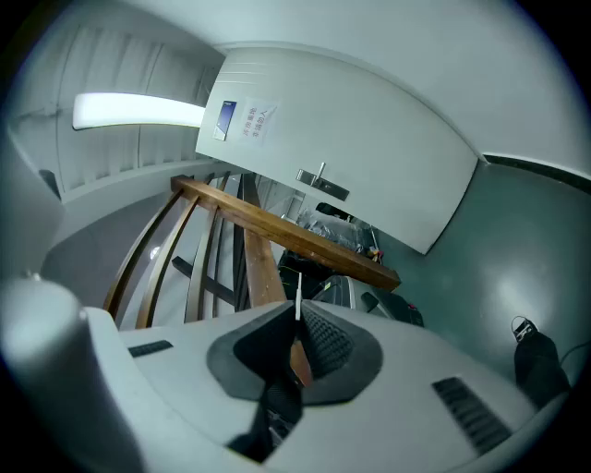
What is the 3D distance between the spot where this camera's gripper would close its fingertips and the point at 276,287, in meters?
0.748

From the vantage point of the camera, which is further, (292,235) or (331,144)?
(292,235)

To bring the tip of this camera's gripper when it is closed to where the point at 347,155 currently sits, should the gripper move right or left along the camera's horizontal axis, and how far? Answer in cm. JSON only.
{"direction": "right", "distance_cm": 31.2}

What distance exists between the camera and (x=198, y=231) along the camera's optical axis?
8.527 ft

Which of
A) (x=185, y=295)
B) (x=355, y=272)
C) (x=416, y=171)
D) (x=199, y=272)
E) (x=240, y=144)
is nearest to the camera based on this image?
(x=199, y=272)

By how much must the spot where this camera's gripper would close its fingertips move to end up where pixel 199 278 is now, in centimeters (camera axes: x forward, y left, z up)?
(44.8, 44.7, -15.0)

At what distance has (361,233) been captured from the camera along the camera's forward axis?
1.816 metres

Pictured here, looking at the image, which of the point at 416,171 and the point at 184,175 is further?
the point at 184,175

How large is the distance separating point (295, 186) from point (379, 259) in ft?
4.164

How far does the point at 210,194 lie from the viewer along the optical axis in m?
1.061

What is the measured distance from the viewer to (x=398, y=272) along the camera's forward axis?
1153mm

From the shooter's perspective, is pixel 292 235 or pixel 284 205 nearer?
pixel 292 235

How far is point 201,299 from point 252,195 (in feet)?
4.876

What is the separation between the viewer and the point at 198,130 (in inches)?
50.35

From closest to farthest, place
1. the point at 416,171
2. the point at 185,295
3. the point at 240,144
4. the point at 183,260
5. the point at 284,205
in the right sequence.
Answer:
1. the point at 416,171
2. the point at 240,144
3. the point at 185,295
4. the point at 183,260
5. the point at 284,205

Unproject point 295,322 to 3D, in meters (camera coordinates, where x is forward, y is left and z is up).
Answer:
(0.097, 0.001, -0.068)

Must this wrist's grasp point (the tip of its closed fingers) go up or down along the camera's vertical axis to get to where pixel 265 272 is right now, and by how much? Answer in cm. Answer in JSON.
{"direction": "down", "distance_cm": 18.9}

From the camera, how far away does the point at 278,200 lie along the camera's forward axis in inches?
195.12

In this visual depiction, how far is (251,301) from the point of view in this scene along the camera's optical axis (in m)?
0.676

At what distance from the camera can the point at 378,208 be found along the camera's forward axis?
842mm

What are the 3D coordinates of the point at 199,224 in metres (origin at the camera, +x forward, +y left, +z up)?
(2.752, 2.195, 0.223)

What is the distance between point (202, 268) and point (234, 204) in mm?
633

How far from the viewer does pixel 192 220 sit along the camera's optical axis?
2759 millimetres

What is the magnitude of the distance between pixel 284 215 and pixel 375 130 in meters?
4.244

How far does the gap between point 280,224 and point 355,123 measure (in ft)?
2.828

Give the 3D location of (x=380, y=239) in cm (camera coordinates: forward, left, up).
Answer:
(166.2, -109.7, -6.3)

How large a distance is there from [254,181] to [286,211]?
275.3 cm
